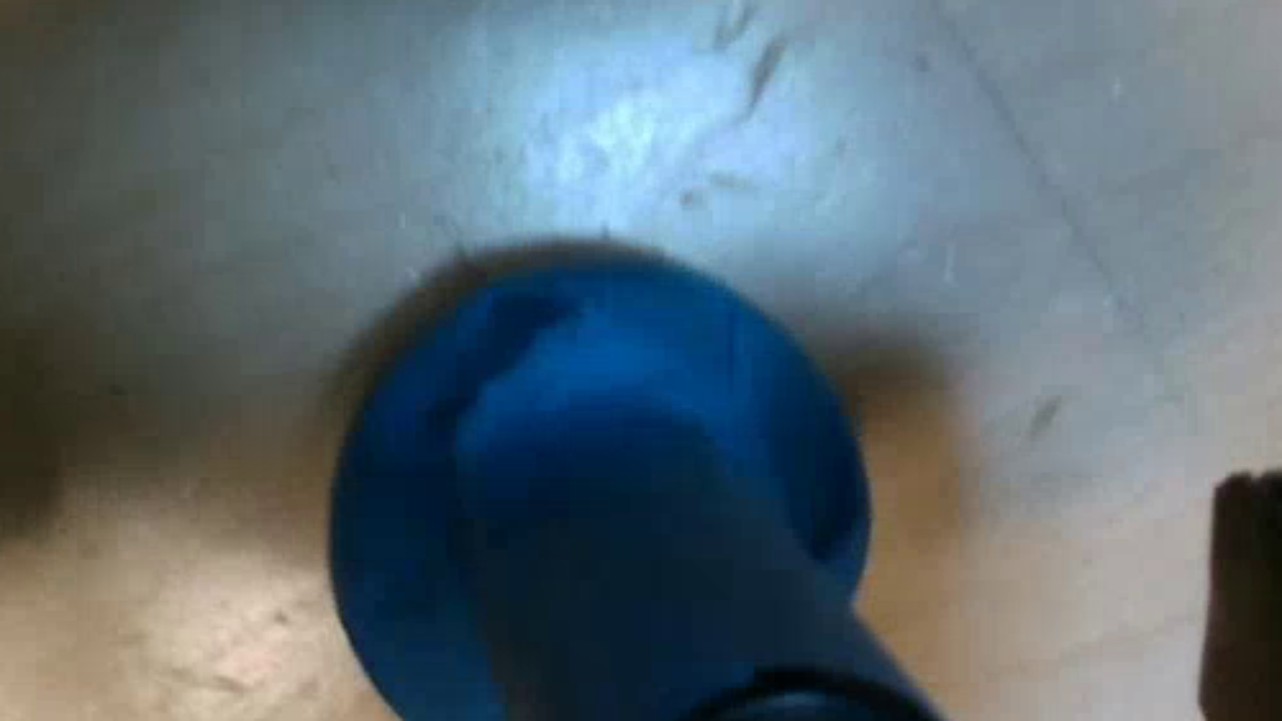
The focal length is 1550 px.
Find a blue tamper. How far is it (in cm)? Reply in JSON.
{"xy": [598, 540], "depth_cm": 11.3}
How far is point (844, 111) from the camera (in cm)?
15.1
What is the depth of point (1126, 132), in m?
0.156
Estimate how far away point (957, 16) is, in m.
0.151
